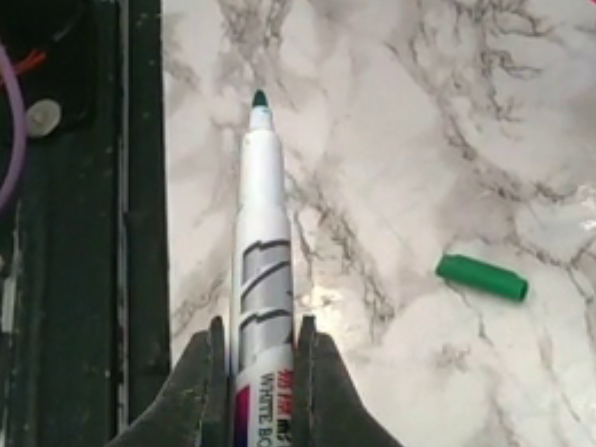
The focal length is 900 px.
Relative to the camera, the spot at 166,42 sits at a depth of 58.8 centimetres.
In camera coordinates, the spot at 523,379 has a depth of 39.3 centimetres.
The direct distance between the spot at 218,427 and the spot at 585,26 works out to 41.9 centimetres.
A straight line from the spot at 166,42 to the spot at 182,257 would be 16.7 centimetres long.
